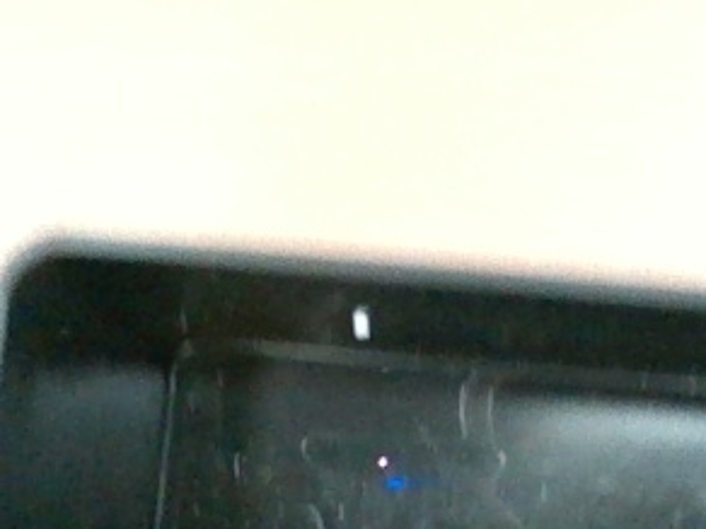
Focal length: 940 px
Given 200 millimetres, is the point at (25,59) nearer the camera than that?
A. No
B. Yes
A. No
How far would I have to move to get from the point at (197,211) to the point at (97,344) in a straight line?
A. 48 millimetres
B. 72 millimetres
B. 72 millimetres
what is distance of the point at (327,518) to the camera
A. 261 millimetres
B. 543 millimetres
A. 261 millimetres
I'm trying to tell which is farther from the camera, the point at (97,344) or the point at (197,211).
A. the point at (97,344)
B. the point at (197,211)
B. the point at (197,211)
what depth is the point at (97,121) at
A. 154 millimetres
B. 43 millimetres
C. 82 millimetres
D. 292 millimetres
D. 292 millimetres
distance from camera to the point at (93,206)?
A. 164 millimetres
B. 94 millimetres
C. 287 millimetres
C. 287 millimetres
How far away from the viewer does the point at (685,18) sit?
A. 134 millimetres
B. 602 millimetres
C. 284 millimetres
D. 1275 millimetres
C. 284 millimetres
